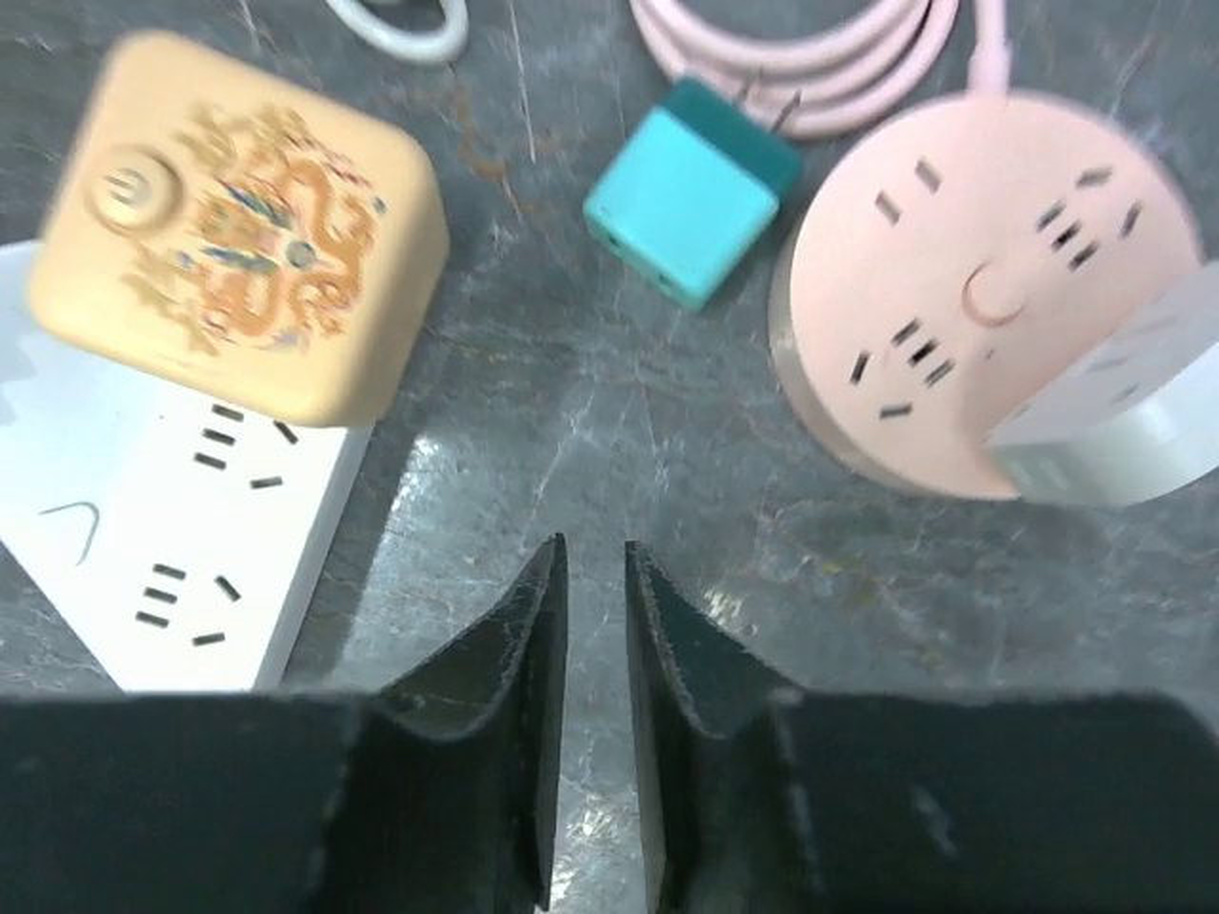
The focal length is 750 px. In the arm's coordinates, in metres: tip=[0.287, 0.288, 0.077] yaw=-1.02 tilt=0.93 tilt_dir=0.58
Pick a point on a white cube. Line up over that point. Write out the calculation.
White cube: pixel (1124, 429)
Going straight down, the gripper lands at: (607, 546)
Gap right in the image: about 0.092 m
Gap up in the image: about 0.024 m
Image right, in the arm's axes = (cos(yaw), sin(yaw)) = (cos(-1.02), sin(-1.02)) = (0.523, -0.852)
Image up, in the arm's axes = (-sin(yaw), cos(yaw)) = (0.852, 0.523)
Move = gap right * image right + gap up * image up = 0.092 * (0.523, -0.852) + 0.024 * (0.852, 0.523) = (0.069, -0.066) m
Goal = tip + move = (0.287, 0.288) + (0.069, -0.066) = (0.356, 0.222) m
Length of the move = sqrt(0.069^2 + (-0.066)^2) = 0.095 m
Lined up before moving (within 0.02 m)? 0.095 >= 0.02, so no
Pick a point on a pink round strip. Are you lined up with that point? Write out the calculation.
Pink round strip: pixel (972, 286)
Going straight down, the gripper lands at: (607, 546)
Gap right in the image: about 0.091 m
Gap up in the image: about 0.064 m
Image right, in the arm's axes = (cos(yaw), sin(yaw)) = (cos(-1.02), sin(-1.02)) = (0.523, -0.852)
Image up, in the arm's axes = (-sin(yaw), cos(yaw)) = (0.852, 0.523)
Move = gap right * image right + gap up * image up = 0.091 * (0.523, -0.852) + 0.064 * (0.852, 0.523) = (0.102, -0.044) m
Goal = tip + move = (0.287, 0.288) + (0.102, -0.044) = (0.389, 0.244) m
Length of the move = sqrt(0.102^2 + (-0.044)^2) = 0.111 m
Lined up (within 0.02 m)? 0.111 >= 0.02, so no
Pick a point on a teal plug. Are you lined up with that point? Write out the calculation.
Teal plug: pixel (677, 200)
Going straight down, the gripper lands at: (607, 546)
Gap right in the image: about 0.020 m
Gap up in the image: about 0.088 m
Image right, in the arm's axes = (cos(yaw), sin(yaw)) = (cos(-1.02), sin(-1.02)) = (0.523, -0.852)
Image up, in the arm's axes = (-sin(yaw), cos(yaw)) = (0.852, 0.523)
Move = gap right * image right + gap up * image up = 0.020 * (0.523, -0.852) + 0.088 * (0.852, 0.523) = (0.085, 0.029) m
Goal = tip + move = (0.287, 0.288) + (0.085, 0.029) = (0.372, 0.317) m
Length of the move = sqrt(0.085^2 + 0.029^2) = 0.090 m
Lined up (within 0.02 m)? 0.090 >= 0.02, so no
